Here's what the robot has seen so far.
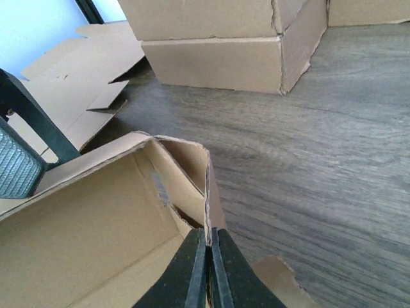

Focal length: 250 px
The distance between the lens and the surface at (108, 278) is 17.5 centimetres.
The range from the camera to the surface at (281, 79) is 24.9 centimetres.
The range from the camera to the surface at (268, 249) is 16.9 centimetres.
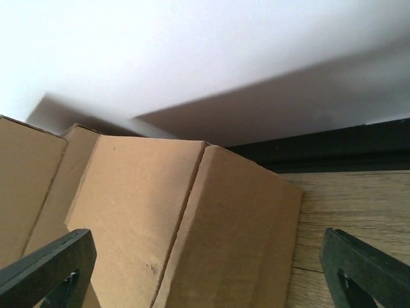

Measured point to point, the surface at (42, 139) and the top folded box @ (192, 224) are 21.9 centimetres apart.
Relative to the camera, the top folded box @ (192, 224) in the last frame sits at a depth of 9.7 centimetres.
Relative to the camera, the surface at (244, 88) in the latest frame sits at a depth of 15.5 centimetres.
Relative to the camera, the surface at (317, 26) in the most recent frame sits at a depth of 10.1 centimetres.
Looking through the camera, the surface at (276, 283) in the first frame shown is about 15.3 centimetres away.
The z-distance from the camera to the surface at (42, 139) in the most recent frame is 24.6 centimetres.
